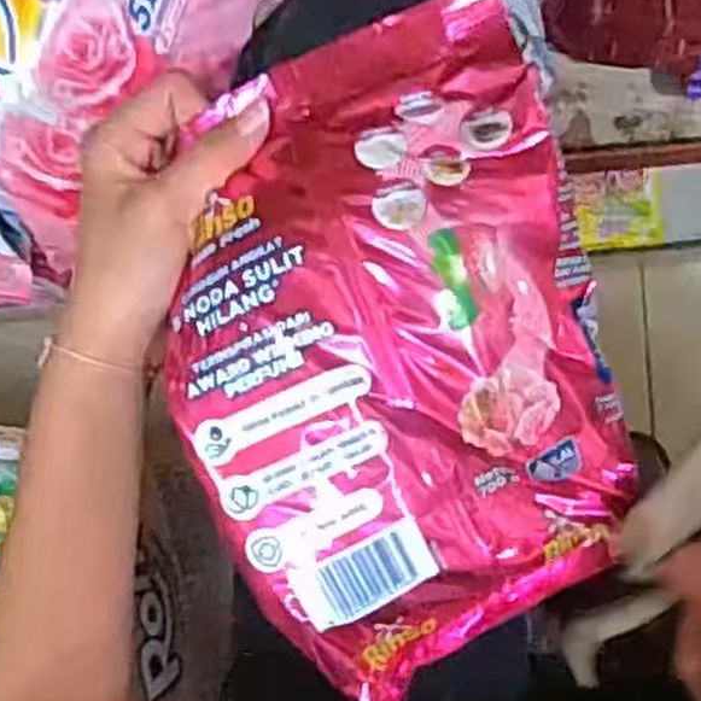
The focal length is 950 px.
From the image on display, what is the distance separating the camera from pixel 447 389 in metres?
0.382

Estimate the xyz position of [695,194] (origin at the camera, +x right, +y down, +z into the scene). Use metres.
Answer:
(0.326, -0.147, 0.898)

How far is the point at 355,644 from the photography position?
0.394 m

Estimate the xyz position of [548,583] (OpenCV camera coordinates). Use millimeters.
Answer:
(90, 106, 419)

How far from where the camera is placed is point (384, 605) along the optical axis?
0.389 m

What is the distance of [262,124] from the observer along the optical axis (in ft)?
1.362

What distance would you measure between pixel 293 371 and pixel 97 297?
3.44 inches

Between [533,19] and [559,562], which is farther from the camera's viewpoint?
[533,19]

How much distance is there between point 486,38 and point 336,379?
0.484 ft

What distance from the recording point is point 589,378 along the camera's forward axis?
0.410m

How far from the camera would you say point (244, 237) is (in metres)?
0.397

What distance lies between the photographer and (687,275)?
100.3 centimetres

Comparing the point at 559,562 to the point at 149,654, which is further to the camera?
the point at 149,654

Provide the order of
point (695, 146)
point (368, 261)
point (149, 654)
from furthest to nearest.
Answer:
point (149, 654) → point (695, 146) → point (368, 261)

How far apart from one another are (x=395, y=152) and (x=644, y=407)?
70.3 cm

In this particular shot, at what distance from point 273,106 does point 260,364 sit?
10.6cm

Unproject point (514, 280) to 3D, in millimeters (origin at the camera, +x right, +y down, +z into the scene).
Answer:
(67, -28, 393)

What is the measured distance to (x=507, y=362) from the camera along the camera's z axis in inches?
15.53

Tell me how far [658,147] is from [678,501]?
26.6cm

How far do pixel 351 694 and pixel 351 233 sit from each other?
7.40 inches

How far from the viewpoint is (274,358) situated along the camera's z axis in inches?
15.02

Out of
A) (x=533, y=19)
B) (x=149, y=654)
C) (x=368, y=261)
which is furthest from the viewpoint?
(x=149, y=654)

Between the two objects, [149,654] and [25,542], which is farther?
[149,654]
